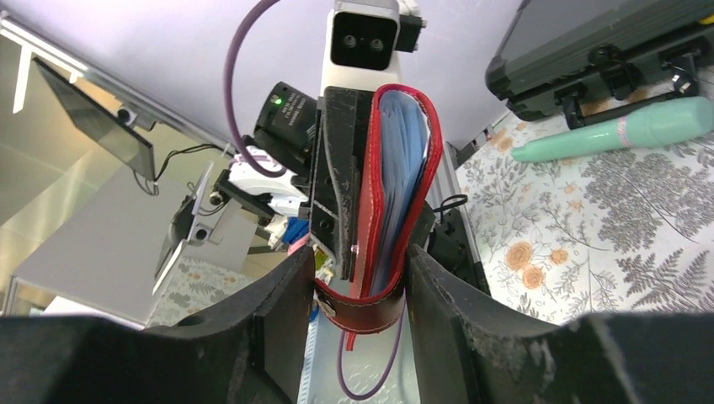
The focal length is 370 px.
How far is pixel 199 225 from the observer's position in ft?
2.744

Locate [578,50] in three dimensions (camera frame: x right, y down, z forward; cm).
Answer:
(25.8, -18.4, 42.7)

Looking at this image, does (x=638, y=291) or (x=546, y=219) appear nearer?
(x=638, y=291)

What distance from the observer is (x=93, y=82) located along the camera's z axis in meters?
0.703

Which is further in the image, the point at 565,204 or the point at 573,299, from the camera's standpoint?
the point at 565,204

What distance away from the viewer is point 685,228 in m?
0.328

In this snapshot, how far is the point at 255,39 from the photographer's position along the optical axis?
664 mm

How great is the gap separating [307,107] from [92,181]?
3.372m

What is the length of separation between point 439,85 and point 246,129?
410 millimetres

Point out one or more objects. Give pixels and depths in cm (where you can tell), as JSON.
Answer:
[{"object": "case", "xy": [606, 50], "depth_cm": 40.6}, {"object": "teal pen", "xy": [622, 130], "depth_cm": 39.1}, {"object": "holder", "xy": [364, 218]}]

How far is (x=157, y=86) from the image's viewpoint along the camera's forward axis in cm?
72.3

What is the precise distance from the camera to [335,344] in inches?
29.38

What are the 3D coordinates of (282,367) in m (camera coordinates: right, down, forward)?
(-0.018, 0.038, 0.085)

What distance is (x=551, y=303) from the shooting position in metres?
0.400

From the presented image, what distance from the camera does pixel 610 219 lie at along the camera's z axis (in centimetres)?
39.1

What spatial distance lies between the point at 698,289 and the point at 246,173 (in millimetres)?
504

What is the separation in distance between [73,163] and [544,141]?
3.419m

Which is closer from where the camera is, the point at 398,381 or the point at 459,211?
the point at 398,381
